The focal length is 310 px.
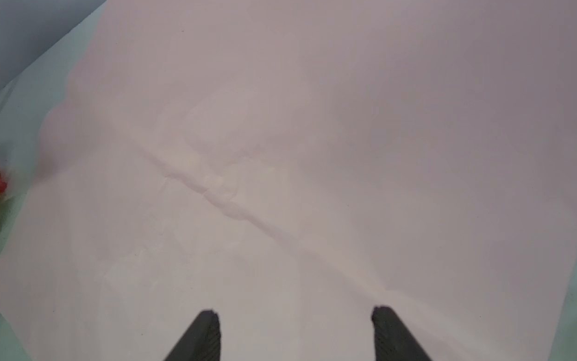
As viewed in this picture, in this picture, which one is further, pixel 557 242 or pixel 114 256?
pixel 114 256

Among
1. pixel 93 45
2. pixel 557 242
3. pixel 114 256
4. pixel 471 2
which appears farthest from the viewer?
pixel 93 45

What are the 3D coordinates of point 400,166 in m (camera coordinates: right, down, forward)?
(0.081, -0.010, 0.224)

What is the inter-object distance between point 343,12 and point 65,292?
412 millimetres

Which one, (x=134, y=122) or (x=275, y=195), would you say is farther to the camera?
(x=134, y=122)

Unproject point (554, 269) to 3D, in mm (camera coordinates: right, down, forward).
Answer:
(151, 46, 181)

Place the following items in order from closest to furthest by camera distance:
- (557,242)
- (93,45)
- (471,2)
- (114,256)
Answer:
(557,242)
(471,2)
(114,256)
(93,45)

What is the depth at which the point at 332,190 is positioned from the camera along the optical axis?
0.803 ft

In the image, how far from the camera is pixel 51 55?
472 millimetres

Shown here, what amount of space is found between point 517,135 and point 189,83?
29.3 cm

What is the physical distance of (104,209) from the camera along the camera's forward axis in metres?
0.36

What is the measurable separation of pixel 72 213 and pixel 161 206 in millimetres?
149

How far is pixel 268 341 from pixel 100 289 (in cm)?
20.4

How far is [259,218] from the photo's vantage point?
0.888 feet

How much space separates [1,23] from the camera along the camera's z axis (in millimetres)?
442

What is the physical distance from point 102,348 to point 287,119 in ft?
0.94

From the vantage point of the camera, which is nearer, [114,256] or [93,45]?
[114,256]

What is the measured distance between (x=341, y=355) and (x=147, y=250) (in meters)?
0.21

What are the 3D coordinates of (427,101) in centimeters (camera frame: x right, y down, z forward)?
(10.1, -5.4, 22.0)

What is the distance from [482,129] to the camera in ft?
0.67

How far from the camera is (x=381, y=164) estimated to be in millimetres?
230

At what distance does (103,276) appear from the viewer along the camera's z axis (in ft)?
1.14

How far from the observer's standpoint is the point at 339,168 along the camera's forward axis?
244 mm
